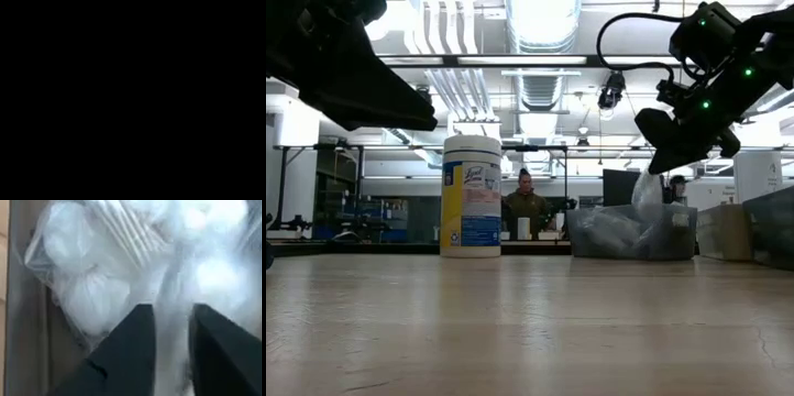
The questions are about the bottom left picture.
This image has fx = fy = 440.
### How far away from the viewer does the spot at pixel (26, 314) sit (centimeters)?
26.6 cm

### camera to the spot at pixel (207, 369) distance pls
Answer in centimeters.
9.1 cm

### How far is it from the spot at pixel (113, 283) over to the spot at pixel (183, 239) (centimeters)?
4.4 cm

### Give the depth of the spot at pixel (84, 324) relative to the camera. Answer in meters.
0.233 m

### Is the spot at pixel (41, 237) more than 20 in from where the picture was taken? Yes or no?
No

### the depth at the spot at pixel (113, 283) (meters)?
0.232 m

